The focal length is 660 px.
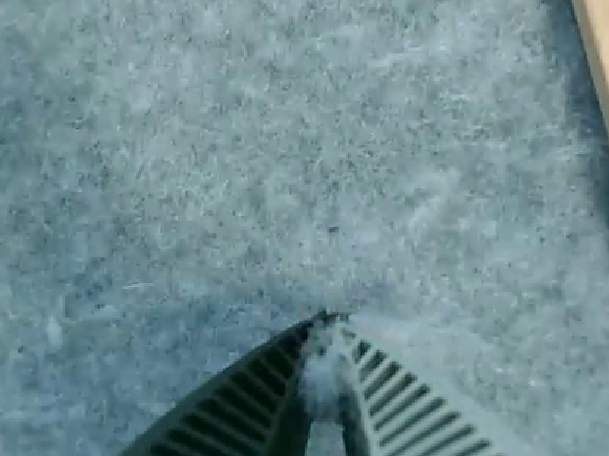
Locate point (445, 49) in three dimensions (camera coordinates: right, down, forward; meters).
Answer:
(0.029, -0.037, 0.135)

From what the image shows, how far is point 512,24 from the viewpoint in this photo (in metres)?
0.13

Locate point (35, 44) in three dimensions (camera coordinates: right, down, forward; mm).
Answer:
(-63, -43, 161)

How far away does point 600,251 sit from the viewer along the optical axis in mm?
124

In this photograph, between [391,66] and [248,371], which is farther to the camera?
[391,66]

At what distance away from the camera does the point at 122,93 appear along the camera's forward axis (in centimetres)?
15.4

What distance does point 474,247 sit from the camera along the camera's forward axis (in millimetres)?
131

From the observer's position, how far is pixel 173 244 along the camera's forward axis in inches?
5.81

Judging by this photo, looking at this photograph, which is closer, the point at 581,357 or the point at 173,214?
the point at 581,357

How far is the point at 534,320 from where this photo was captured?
0.416ft

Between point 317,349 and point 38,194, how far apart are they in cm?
8.0

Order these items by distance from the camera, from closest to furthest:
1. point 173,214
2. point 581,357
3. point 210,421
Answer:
point 210,421
point 581,357
point 173,214

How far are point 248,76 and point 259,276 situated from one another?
4.4cm

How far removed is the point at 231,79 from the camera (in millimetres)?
147

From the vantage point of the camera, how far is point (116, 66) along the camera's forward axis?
15.5 cm

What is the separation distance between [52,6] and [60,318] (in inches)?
2.88

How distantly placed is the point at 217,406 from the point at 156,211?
0.196 ft

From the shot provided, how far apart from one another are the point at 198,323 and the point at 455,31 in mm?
82

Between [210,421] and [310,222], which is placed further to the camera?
[310,222]

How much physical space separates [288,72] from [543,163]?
57 millimetres

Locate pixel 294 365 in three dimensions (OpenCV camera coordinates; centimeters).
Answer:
(-0.2, 2.4, 11.6)

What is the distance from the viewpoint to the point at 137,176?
151 mm

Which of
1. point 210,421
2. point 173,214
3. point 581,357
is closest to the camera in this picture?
point 210,421
